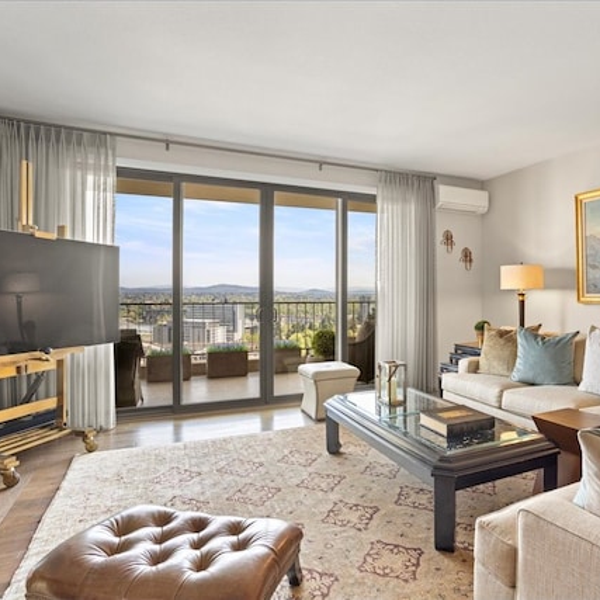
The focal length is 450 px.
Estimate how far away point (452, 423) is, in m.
2.367
